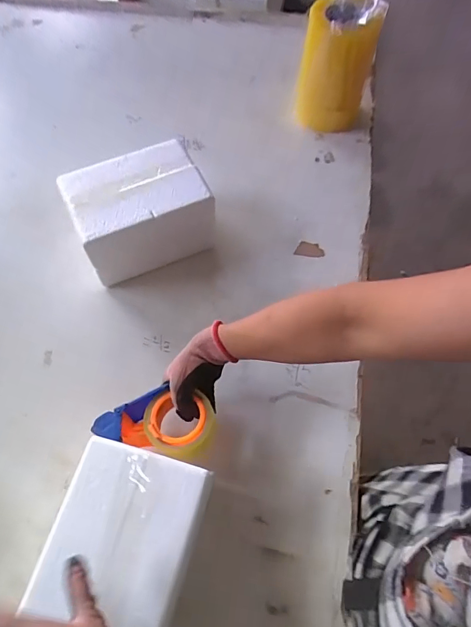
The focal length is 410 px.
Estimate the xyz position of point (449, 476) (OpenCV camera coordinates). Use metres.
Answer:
(0.185, 0.145, 0.344)

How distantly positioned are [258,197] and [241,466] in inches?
22.04

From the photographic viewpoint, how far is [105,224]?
649 mm

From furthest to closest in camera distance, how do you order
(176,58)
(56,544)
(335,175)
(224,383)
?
(176,58)
(335,175)
(224,383)
(56,544)

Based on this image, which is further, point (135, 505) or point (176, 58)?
point (176, 58)

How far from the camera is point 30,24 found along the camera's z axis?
1120mm

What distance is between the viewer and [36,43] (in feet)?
3.54

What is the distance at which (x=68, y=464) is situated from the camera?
0.56 metres

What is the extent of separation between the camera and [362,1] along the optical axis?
2.831 feet

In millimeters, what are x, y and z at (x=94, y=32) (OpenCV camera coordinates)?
(-354, -673, 1108)

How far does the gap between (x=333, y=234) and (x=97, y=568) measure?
31.01 inches

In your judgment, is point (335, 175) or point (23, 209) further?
point (335, 175)

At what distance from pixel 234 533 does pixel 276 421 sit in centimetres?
17.7

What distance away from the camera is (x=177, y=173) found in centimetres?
70.5

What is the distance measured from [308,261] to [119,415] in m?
0.45

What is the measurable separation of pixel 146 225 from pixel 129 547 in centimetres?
47.6

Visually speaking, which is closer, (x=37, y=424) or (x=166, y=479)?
(x=166, y=479)

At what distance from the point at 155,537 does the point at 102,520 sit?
0.06 meters

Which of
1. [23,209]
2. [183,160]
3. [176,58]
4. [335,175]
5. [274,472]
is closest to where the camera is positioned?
[274,472]

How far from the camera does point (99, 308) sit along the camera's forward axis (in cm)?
69.8

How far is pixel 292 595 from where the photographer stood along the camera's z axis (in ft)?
1.58

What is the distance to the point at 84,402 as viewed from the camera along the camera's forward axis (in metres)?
0.61

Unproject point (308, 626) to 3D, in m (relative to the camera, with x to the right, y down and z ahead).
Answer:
(0.093, 0.398, 0.462)
